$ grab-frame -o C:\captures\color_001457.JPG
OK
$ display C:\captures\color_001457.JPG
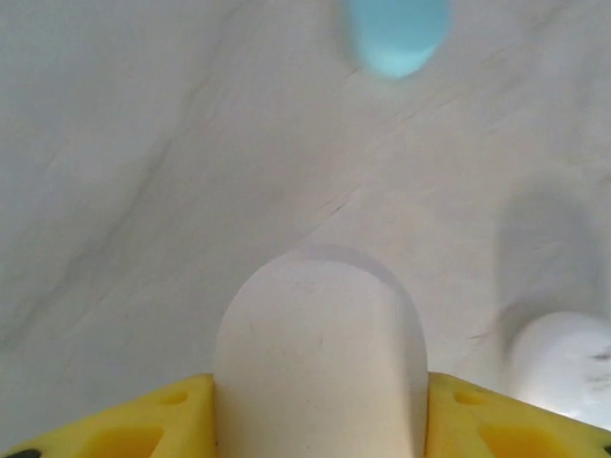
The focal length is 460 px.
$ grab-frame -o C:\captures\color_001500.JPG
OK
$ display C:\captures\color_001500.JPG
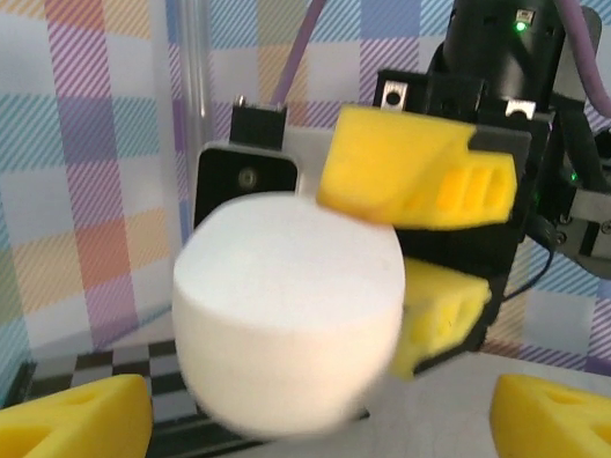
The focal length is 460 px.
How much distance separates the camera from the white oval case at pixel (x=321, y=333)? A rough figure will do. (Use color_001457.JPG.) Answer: Its depth is about 8 cm.
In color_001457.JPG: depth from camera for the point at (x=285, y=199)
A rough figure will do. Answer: Depth: 19 cm.
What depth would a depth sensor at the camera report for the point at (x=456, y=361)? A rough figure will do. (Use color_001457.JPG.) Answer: I'd say 18 cm.
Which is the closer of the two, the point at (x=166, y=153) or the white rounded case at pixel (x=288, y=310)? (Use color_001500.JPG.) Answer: Closer: the white rounded case at pixel (x=288, y=310)
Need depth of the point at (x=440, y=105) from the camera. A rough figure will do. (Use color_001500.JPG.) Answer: Roughly 16 cm.
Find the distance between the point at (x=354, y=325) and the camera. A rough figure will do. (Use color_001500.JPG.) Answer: 7 cm from the camera.
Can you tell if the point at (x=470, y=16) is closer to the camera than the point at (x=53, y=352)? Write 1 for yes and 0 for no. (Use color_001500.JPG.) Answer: 1
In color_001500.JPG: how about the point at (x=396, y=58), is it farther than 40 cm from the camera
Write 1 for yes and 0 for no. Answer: 1
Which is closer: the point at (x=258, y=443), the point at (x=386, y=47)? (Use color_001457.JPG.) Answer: The point at (x=258, y=443) is the nearer one.
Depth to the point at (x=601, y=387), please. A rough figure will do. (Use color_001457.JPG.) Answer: Maybe 16 cm.
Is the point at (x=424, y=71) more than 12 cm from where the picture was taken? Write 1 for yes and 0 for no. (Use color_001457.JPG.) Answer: 1
